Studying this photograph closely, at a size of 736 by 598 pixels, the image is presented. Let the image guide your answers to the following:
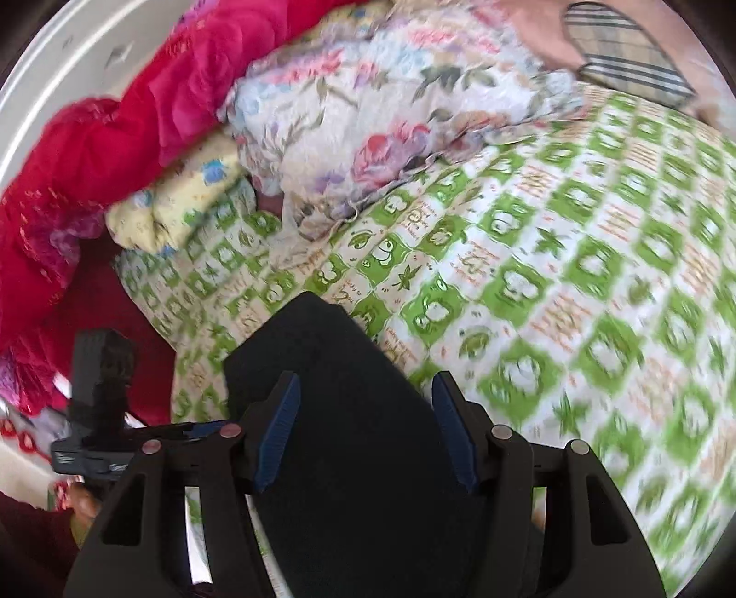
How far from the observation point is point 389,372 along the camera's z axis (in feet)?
0.552

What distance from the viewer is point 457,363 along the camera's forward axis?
0.574 ft

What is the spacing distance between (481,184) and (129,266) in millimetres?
563

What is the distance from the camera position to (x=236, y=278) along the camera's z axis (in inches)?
13.66

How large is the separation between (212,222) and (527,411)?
0.424 metres

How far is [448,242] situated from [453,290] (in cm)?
4.3

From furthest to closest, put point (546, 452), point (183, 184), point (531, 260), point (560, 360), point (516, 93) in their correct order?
1. point (183, 184)
2. point (516, 93)
3. point (531, 260)
4. point (560, 360)
5. point (546, 452)

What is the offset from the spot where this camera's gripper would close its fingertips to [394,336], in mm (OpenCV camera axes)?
(20, -12, 77)

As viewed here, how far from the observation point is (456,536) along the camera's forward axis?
0.107 metres

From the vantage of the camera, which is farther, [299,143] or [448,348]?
[299,143]

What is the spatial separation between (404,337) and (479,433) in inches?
5.03

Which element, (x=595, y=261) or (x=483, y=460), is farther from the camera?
(x=595, y=261)

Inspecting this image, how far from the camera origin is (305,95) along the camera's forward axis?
0.243 meters

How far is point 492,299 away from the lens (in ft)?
0.598

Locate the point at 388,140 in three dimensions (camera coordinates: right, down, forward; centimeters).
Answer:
(2.5, -17.4, 26.7)

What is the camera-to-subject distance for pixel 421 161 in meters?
0.278

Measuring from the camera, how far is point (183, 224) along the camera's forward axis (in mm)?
293

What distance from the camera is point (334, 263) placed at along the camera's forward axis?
0.883ft

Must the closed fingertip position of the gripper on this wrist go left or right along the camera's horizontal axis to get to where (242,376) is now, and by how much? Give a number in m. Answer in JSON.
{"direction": "left", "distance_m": 0.092}

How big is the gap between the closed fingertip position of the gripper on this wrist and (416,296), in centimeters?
9.9

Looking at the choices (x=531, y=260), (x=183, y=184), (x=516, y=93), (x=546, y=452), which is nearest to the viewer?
(x=546, y=452)

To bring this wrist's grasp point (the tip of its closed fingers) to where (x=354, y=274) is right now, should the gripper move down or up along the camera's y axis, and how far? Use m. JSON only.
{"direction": "up", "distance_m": 0.061}

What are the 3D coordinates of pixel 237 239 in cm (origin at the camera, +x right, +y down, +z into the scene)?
(-18.1, -9.0, 36.5)

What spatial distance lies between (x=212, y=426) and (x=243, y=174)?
0.298 metres

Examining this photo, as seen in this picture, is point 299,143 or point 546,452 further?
point 299,143

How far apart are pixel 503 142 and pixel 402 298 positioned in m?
0.200

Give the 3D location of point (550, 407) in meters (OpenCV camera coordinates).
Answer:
(0.106, 0.060, 0.128)
